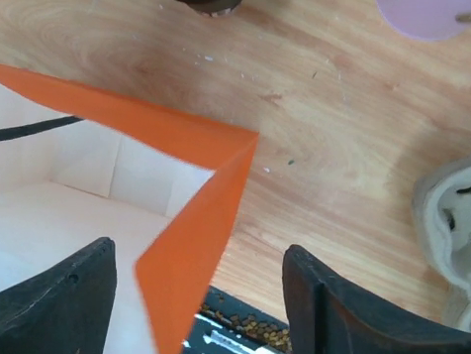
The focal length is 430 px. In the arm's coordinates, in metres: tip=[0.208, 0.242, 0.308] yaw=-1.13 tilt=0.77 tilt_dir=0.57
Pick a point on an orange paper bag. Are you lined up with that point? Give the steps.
Orange paper bag: at (133, 197)
Going straight down, the gripper lands at: (246, 179)
Gap right in the image ≈ -0.122 m
Gap up in the image ≈ -0.020 m
Image right, in the arm's axes = (cos(yaw), sin(yaw)) = (cos(-1.13), sin(-1.13)) = (0.427, -0.904)
Image up, in the arm's axes = (-sin(yaw), cos(yaw)) = (0.904, 0.427)
Move = gap right × image right + gap up × image up = -0.122 × (0.427, -0.904) + (-0.020) × (0.904, 0.427) = (-0.070, 0.102) m
Target = tip + move = (0.208, 0.242) + (-0.070, 0.102) = (0.138, 0.344) m
Distance to move = √((-0.070)² + 0.102²) = 0.124 m
Lined up (within 0.02 m)? 0.124 ≥ 0.02, so no
